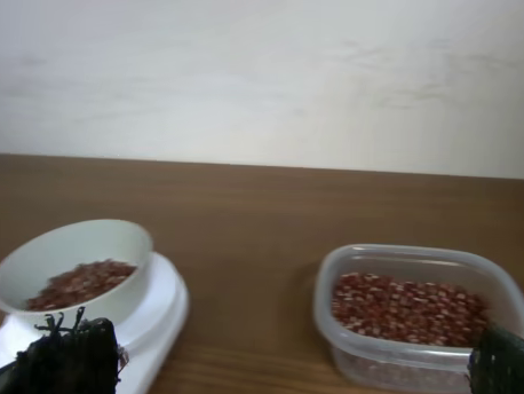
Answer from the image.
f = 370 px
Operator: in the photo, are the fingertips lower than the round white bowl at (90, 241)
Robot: Yes
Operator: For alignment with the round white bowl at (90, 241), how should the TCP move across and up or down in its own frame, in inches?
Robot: left 8.1, down 4.3
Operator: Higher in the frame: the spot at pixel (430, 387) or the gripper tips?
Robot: The gripper tips
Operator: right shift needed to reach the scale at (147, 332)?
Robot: No
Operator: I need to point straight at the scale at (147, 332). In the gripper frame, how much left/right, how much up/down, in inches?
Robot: left 5.1, down 6.1
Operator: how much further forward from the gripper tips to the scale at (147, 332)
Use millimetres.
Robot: 165
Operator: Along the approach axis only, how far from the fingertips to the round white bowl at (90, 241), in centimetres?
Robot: 24.0
